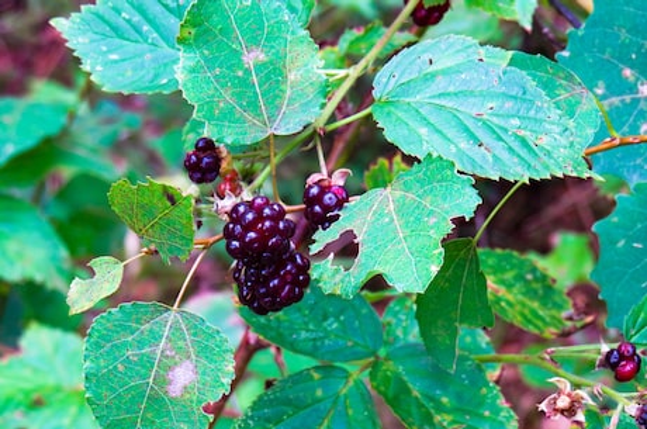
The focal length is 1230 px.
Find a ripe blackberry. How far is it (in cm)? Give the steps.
Location: (258, 232)
Edges: (227, 248), (289, 220)
Apparent size = √((289 - 227)² + (248 - 220)²) = 68 px
Real size ≈ 1.5 cm
Distance = focal length · real size / apparent size = 1230 · 1.5 / 68 = 27.1 cm
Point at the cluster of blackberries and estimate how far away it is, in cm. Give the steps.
Location: (265, 256)
Edges: (251, 200), (279, 310)
Apparent size = √((279 - 251)² + (310 - 200)²) = 114 px
Real size ≈ 2.6 cm
Distance = focal length · real size / apparent size = 1230 · 2.6 / 114 = 28.1 cm
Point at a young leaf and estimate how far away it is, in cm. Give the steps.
Location: (474, 113)
Edges: (379, 73), (587, 169)
Apparent size = √((587 - 379)² + (169 - 73)²) = 229 px
Real size ≈ 5.3 cm
Distance = focal length · real size / apparent size = 1230 · 5.3 / 229 = 28.5 cm
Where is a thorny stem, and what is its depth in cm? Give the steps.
Location: (552, 370)
Edges: (473, 356), (630, 401)
Apparent size = √((630 - 473)² + (401 - 356)²) = 163 px
Real size ≈ 4.3 cm
Distance = focal length · real size / apparent size = 1230 · 4.3 / 163 = 32.4 cm
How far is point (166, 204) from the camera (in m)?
0.274
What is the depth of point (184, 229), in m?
0.276
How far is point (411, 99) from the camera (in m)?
0.294
